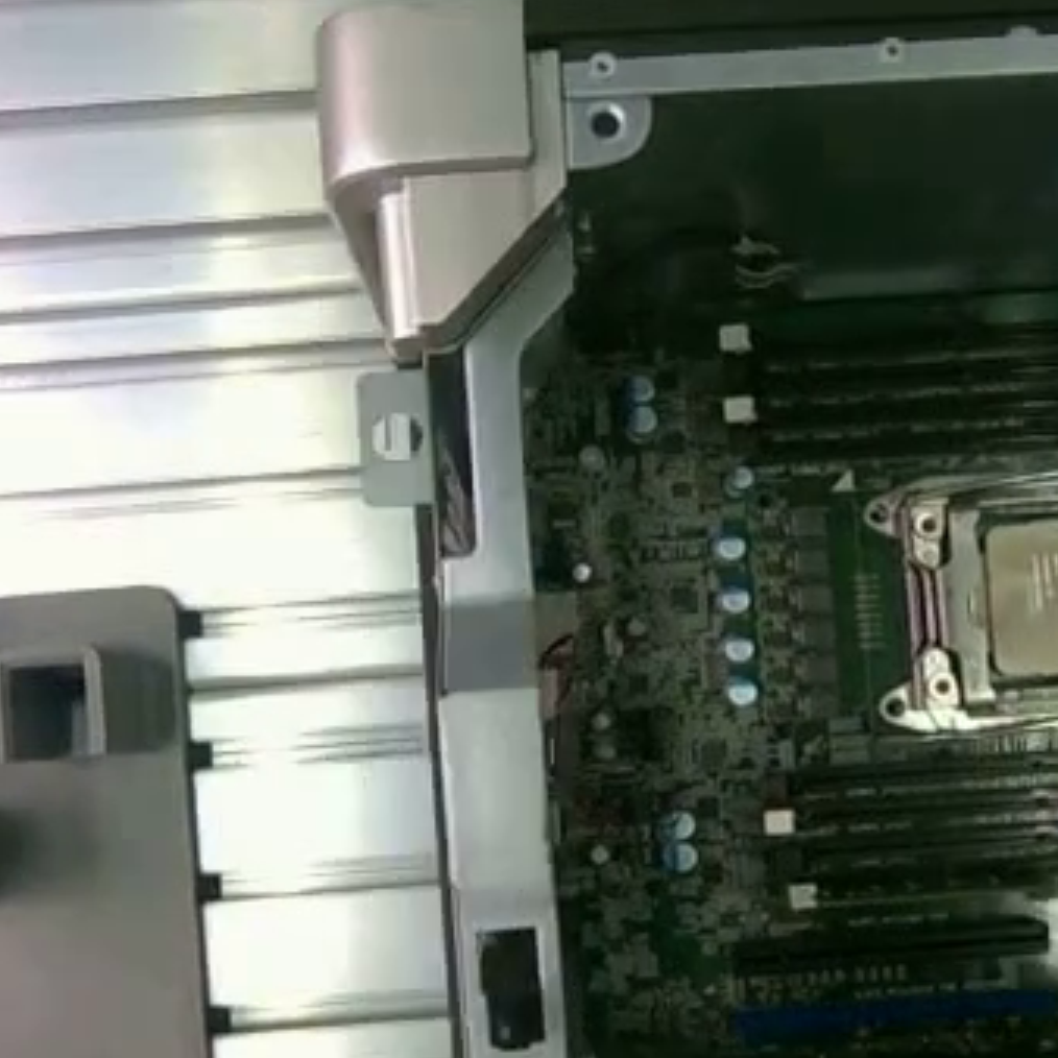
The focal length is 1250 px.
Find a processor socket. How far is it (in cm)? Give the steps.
Location: (1050, 583)
Opposite edges: (1038, 474), (1055, 723)
Size in pixels = √((1055 − 1038)² + (723 − 474)²) = 250 px
Physical size ≈ 7.2 cm
Distance from the camera = focal length × physical size ÷ size in pixels = 1250 × 7.2 ÷ 250 = 36.0 cm
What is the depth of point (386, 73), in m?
0.211
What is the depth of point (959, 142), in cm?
25.0
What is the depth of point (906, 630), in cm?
35.6
